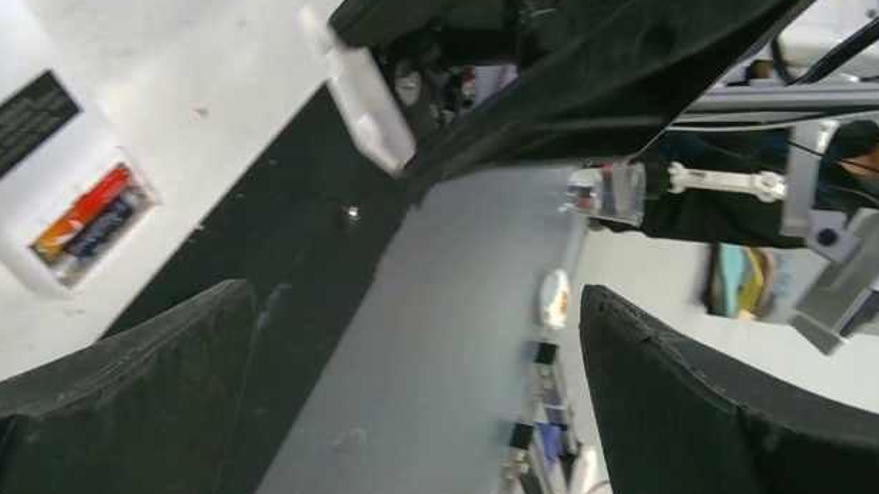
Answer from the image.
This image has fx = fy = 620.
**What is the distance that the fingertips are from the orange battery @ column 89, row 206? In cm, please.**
14 cm

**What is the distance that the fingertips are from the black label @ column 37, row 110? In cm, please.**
14 cm

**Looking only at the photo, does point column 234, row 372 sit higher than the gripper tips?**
no

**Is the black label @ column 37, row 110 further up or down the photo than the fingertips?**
up

